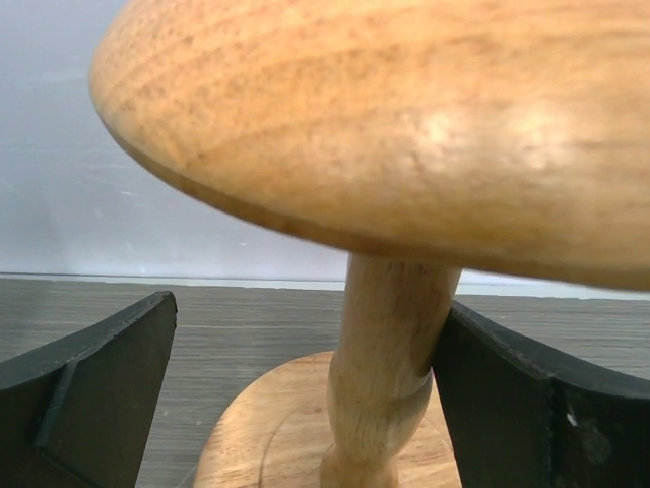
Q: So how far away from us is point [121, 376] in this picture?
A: roughly 10.4 centimeters
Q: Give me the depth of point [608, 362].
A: roughly 28.8 centimeters
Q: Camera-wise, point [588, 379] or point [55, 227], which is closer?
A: point [588, 379]
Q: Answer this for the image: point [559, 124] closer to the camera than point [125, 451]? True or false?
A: true
